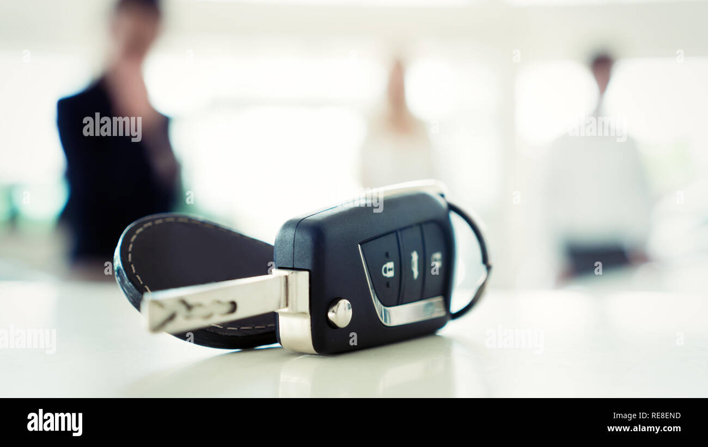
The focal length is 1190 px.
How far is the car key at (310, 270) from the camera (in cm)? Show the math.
Endpoints: (126, 299), (487, 254)
Physical size ≈ 9.5 cm
Size in the image = √((487 − 126)² + (299 − 254)²) = 364 px
Depth = focal length × physical size / size in the image = 1190 × 9.5 / 364 = 31.1 cm
